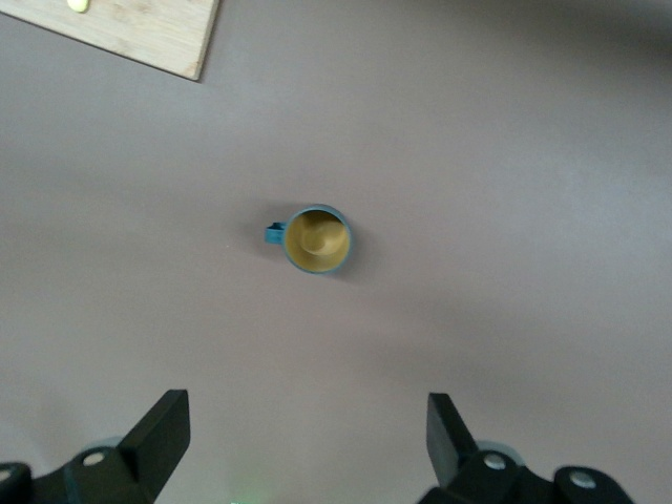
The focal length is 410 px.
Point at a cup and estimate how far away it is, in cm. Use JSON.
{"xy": [316, 238], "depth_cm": 57.9}
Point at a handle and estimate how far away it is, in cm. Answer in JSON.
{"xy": [274, 235], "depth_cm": 49.5}
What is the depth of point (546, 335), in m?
0.605
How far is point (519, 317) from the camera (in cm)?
60.0
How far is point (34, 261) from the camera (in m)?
0.587
